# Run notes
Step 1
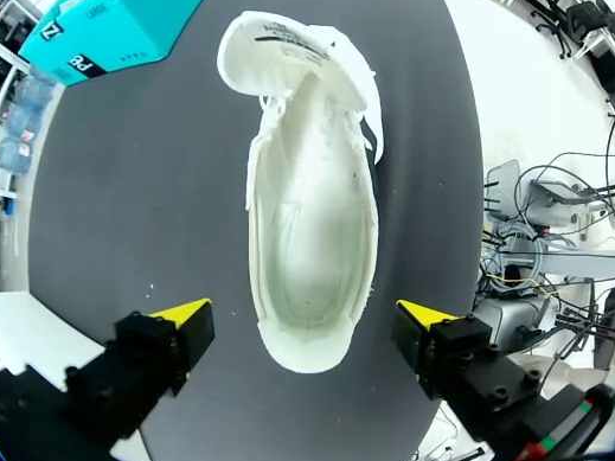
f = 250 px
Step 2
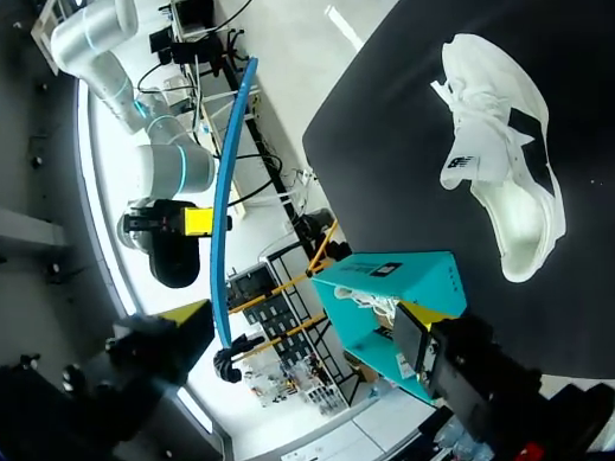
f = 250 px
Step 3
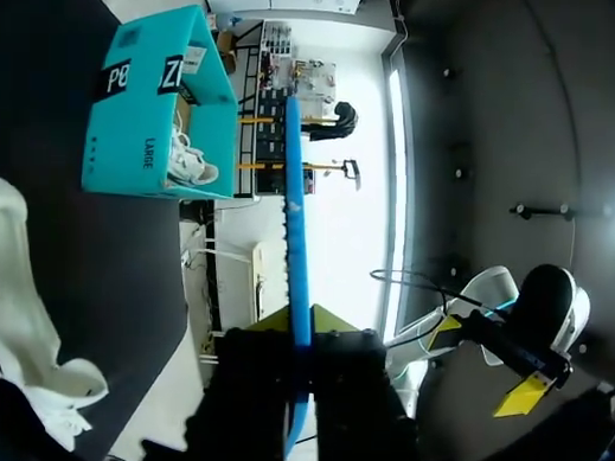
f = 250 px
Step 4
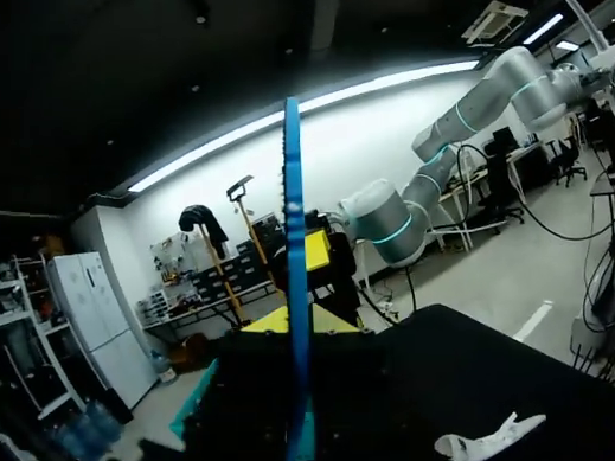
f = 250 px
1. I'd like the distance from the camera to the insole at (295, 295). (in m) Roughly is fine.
0.09
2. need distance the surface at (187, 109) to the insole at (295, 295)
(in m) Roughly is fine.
3.66
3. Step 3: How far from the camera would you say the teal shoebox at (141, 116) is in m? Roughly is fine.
0.24
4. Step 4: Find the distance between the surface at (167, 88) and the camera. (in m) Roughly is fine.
2.42
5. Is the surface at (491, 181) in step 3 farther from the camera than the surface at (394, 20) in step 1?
Yes
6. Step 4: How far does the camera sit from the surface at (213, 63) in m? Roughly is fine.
2.39
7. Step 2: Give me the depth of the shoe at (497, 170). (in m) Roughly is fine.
0.16
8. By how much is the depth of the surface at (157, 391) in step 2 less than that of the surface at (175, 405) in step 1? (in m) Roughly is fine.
0.17
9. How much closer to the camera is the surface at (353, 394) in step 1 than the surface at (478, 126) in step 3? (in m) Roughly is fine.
2.16
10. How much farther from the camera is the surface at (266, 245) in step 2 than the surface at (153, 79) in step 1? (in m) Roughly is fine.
3.02
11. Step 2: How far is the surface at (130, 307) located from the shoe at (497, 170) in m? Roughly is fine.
3.27
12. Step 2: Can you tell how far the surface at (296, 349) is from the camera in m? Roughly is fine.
2.75
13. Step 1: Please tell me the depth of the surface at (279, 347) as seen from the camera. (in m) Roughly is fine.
0.12
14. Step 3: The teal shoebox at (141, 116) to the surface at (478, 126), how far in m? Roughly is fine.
3.38
